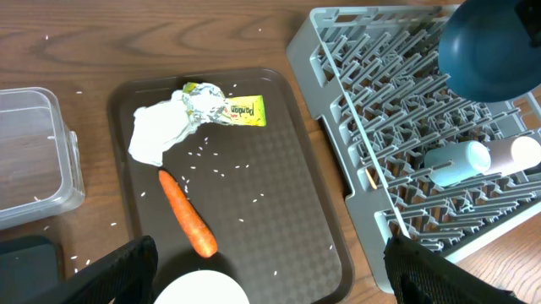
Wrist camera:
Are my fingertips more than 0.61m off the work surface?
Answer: no
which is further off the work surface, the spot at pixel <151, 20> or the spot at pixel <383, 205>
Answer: spot at pixel <383, 205>
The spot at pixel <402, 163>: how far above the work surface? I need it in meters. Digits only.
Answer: 0.019
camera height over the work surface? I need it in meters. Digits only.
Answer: 0.420
